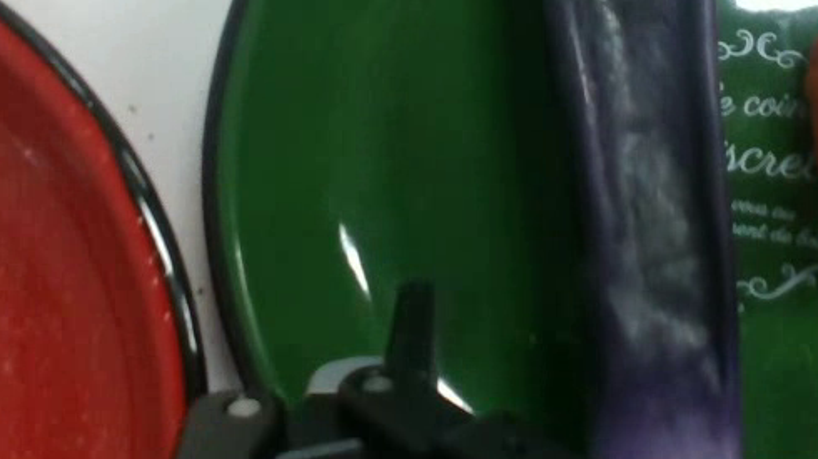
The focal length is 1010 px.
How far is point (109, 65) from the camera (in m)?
0.249
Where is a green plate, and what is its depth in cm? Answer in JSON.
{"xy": [373, 114], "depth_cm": 23.4}
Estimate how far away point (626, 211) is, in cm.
20.3
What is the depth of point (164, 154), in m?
0.245
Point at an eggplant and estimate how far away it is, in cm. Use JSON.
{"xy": [638, 114], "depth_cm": 20.7}
